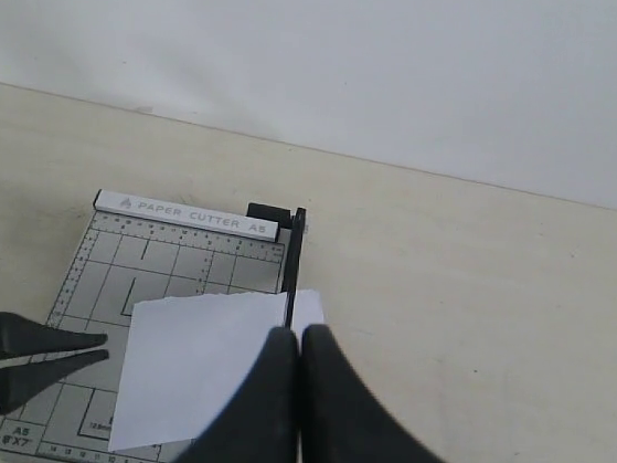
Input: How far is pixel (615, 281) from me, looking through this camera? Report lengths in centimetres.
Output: around 56.2 cm
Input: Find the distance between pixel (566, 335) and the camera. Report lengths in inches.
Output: around 20.5 in
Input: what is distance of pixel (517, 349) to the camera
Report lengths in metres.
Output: around 0.506 m
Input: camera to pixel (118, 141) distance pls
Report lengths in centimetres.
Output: around 57.8 cm
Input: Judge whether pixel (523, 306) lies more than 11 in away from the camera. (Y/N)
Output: Y
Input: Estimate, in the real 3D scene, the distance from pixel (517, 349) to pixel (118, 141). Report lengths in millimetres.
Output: around 447 mm
